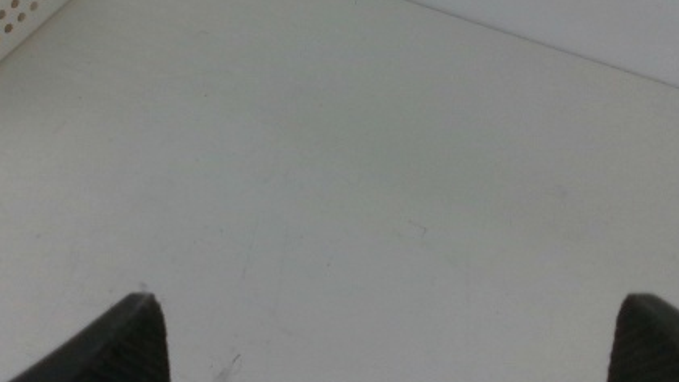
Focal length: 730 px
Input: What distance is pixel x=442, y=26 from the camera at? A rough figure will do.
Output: Roughly 0.65 meters.
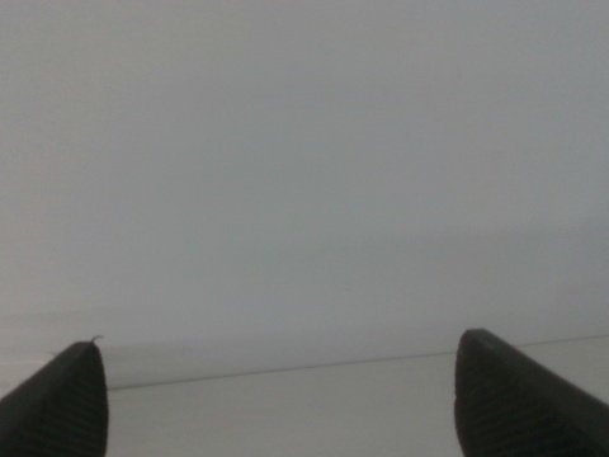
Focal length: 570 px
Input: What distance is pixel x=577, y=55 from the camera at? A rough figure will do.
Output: Roughly 0.56 meters.
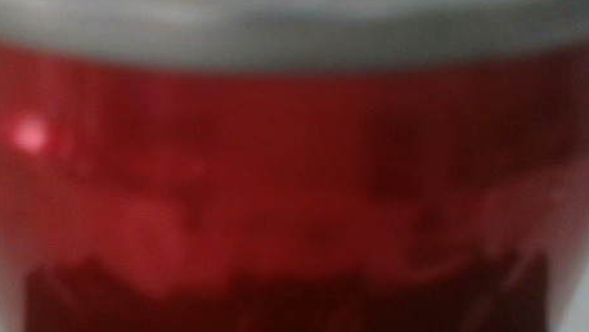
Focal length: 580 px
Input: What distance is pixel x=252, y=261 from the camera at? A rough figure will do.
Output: Roughly 0.26 meters.
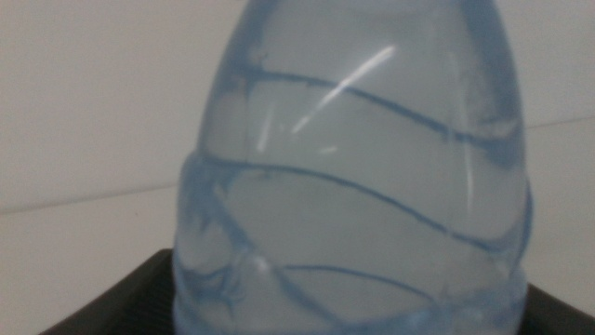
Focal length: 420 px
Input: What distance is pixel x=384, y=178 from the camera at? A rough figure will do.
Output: Roughly 0.31 meters.
